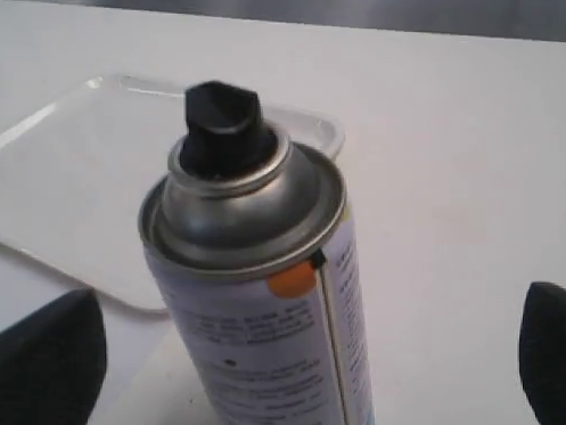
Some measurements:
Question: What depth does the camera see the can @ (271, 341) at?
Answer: 15.1 cm or so.

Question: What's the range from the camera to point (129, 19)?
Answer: Point (129, 19) sits about 62.2 cm away.

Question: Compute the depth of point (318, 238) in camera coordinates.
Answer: Approximately 13.9 cm.

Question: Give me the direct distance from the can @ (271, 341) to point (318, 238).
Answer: It's about 3.3 cm.

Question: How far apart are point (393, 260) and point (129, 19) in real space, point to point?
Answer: approx 45.2 cm

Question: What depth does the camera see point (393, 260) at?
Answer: Its depth is about 31.5 cm.

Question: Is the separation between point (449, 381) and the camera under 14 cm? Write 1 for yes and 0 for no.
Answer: 0

